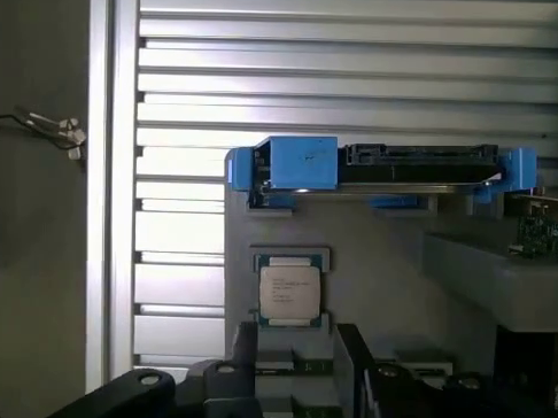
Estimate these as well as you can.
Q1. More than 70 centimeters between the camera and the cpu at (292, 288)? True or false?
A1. false

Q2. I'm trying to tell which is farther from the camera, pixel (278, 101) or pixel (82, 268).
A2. pixel (82, 268)

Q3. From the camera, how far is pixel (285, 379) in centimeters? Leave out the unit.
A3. 33.2

